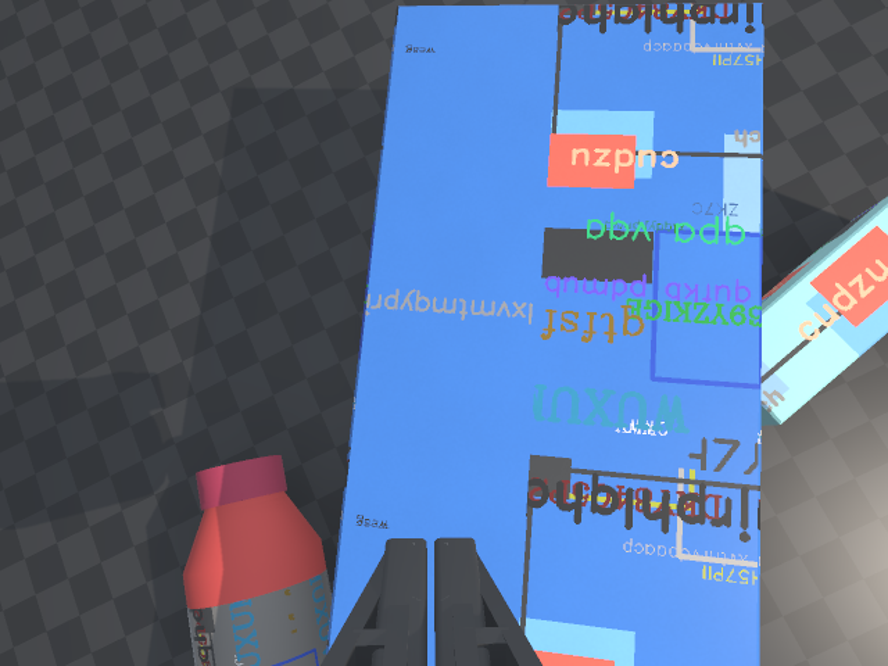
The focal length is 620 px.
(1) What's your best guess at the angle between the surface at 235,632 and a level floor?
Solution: 2 deg.
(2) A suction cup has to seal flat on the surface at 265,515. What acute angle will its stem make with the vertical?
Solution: 51 deg.
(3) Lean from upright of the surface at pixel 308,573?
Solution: 21 deg.
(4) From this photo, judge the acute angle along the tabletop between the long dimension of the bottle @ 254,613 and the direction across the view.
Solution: 77 deg.
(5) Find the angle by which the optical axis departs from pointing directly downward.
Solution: 12 deg.
